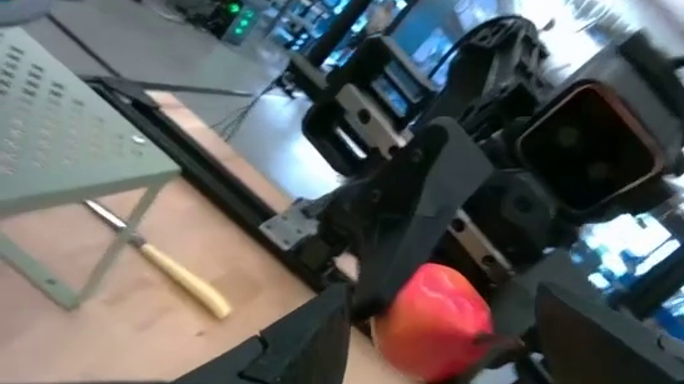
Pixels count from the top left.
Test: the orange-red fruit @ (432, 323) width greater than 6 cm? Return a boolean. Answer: False
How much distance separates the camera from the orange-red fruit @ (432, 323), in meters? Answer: 0.105 m
